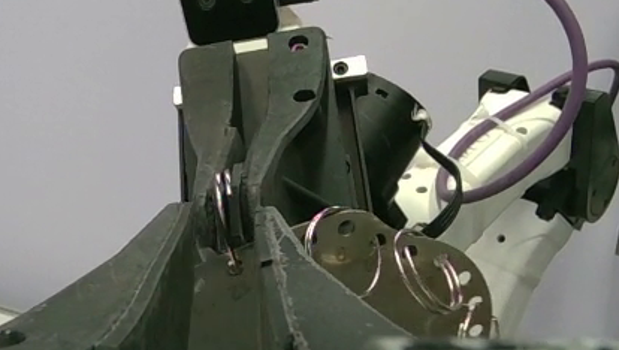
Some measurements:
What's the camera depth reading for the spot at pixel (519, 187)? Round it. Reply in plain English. The distance between the camera and the spot at pixel (519, 187) comes out to 46 centimetres.
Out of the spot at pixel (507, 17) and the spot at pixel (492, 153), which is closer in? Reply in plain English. The spot at pixel (507, 17) and the spot at pixel (492, 153) differ in depth, and the closer of them is the spot at pixel (492, 153).
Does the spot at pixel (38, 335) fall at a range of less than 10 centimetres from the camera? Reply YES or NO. YES
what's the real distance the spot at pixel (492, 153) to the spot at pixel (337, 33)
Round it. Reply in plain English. The direct distance between the spot at pixel (492, 153) and the spot at pixel (337, 33) works out to 43 centimetres.
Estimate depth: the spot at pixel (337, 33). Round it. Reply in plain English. The z-distance from the camera to the spot at pixel (337, 33) is 83 centimetres.
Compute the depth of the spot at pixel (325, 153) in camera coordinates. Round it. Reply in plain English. The camera is separated from the spot at pixel (325, 153) by 23 centimetres.
